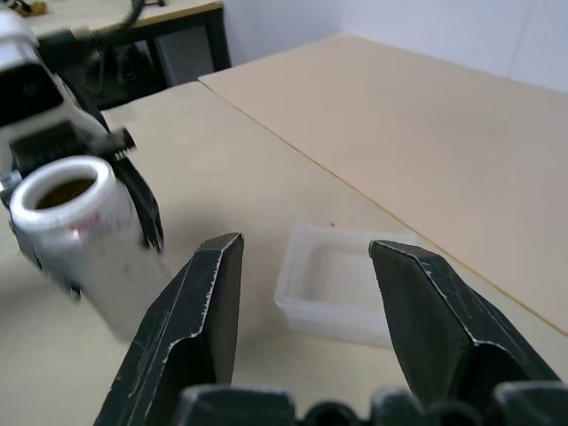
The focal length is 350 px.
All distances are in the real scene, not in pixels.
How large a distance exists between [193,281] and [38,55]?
0.17 meters

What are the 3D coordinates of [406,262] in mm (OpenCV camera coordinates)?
(30, 12, 81)

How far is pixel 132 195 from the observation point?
0.664 ft

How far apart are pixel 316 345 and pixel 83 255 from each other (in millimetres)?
181

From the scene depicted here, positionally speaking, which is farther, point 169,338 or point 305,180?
point 305,180

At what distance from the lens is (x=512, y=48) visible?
2.020ft

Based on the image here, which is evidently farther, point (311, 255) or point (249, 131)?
point (249, 131)

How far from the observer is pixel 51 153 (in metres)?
0.19

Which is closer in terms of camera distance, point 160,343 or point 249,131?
point 160,343

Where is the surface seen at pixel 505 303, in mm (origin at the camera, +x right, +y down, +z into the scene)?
(183, 73, 279)

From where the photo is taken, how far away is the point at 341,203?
393 mm

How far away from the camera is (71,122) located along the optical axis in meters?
0.20

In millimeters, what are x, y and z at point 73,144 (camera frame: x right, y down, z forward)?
(-115, -38, 196)

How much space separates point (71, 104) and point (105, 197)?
77 mm

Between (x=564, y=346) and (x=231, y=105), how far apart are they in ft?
1.86

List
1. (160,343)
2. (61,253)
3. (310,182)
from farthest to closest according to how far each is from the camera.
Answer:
1. (310,182)
2. (61,253)
3. (160,343)

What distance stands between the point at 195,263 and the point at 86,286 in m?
0.12

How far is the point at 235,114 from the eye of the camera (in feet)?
1.98

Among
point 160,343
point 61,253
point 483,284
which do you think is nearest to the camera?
point 160,343

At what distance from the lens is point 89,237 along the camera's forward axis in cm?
15.2

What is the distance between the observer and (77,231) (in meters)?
0.15

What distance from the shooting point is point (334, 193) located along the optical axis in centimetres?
41.0

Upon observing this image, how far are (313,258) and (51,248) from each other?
0.741 feet
